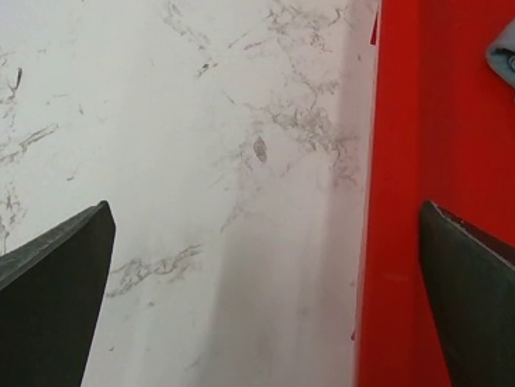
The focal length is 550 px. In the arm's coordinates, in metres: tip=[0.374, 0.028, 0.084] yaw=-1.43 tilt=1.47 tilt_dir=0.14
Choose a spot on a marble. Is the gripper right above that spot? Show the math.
Marble: pixel (88, 6)
Where the gripper would land: (258, 309)
Error right in the picture ≈ -0.095 m
Error up in the picture ≈ 0.164 m
Picture right, in the arm's axes = (cos(yaw), sin(yaw)) = (cos(-1.43), sin(-1.43)) = (0.140, -0.990)
Picture up, in the arm's axes = (-sin(yaw), cos(yaw)) = (0.990, 0.140)
Move = error right × picture right + error up × picture up = -0.095 × (0.140, -0.990) + 0.164 × (0.990, 0.140) = (0.149, 0.117) m
New position = tip + move = (0.374, 0.028) + (0.149, 0.117) = (0.523, 0.145) m
Distance to move = √(0.149² + 0.117²) = 0.189 m
Lined up (within 0.02 m)? 0.189 ≥ 0.02, so no
